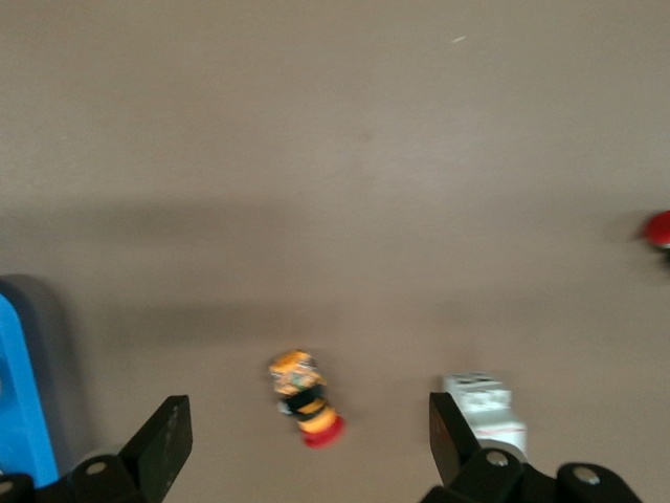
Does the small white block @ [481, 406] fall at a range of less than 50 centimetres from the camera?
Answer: yes
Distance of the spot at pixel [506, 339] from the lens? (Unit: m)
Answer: approximately 0.37 metres
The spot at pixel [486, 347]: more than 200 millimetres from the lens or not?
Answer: yes
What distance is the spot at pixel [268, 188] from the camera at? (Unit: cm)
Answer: approximately 33 centimetres
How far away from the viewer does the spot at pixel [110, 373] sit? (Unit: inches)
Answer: approximately 13 inches
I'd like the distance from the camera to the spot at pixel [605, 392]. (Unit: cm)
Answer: approximately 40 centimetres
